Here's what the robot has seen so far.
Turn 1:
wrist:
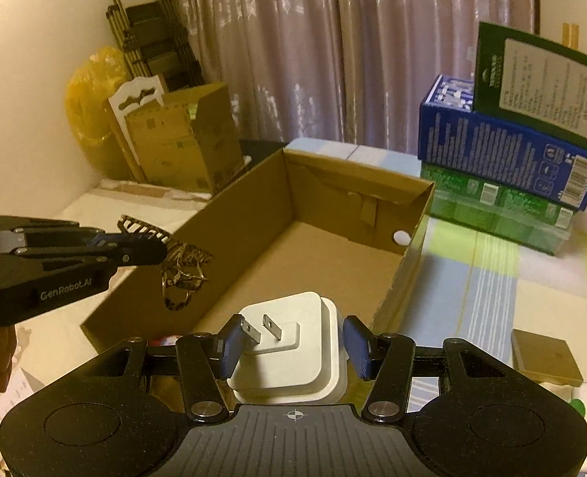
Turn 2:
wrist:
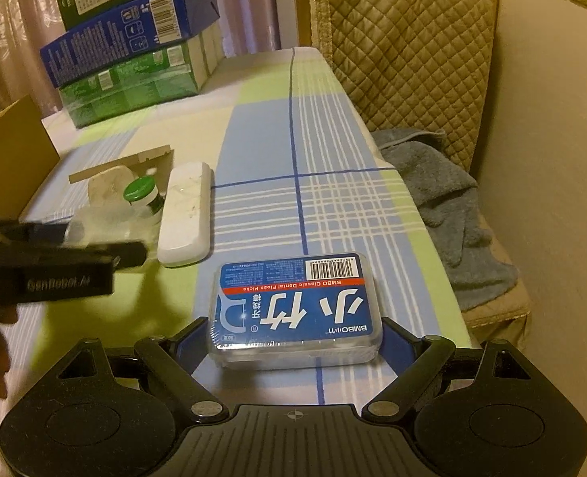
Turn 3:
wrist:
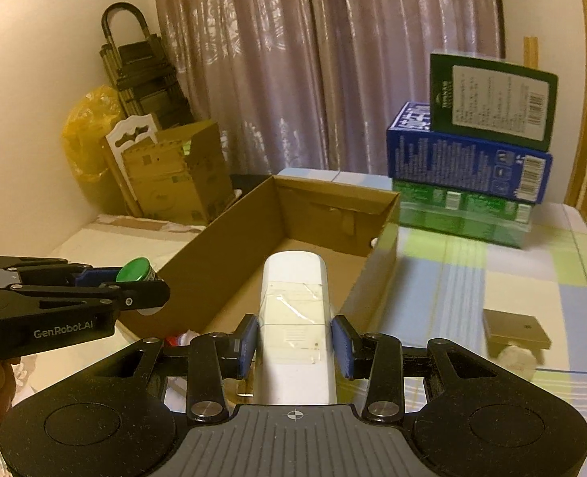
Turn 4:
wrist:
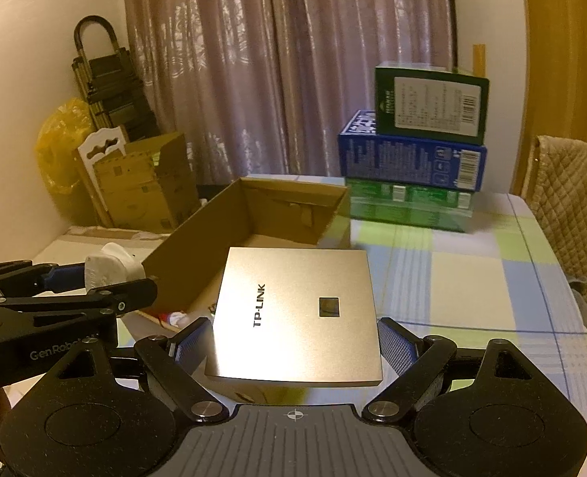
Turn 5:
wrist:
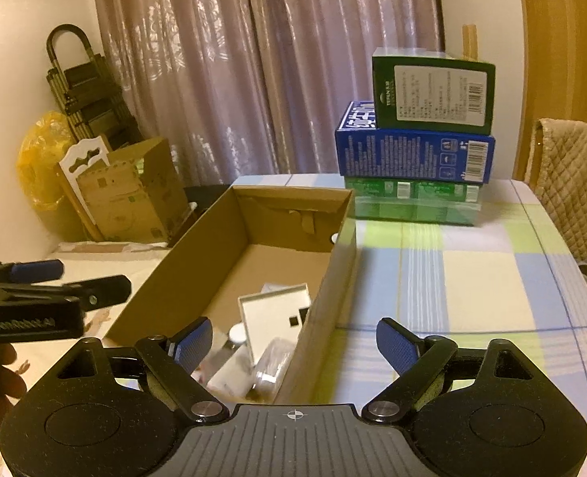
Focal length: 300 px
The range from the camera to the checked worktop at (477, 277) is 419 mm.
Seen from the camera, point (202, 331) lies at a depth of 120 mm.
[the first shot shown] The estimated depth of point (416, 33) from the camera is 1003 mm.
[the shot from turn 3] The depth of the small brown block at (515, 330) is 283 mm.
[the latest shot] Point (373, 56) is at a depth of 390 mm.
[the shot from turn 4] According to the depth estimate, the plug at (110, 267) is 172 mm from the camera.
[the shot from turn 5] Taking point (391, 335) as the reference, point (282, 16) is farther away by 1015 mm.
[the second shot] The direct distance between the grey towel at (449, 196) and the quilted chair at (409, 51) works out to 312 mm.
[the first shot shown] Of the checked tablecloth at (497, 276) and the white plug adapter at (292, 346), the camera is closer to the white plug adapter.
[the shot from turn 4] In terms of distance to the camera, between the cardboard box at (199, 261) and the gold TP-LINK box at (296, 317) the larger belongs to the cardboard box.
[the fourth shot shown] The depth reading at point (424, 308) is 415 mm.
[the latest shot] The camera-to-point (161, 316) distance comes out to 364 mm.
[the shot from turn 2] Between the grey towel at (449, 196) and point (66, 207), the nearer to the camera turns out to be point (66, 207).
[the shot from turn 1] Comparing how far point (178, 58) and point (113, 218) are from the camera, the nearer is point (113, 218).
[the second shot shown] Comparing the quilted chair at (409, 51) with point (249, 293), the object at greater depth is the quilted chair at (409, 51).
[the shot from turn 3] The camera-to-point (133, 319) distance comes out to 293 mm.
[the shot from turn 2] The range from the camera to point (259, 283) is 133 mm.
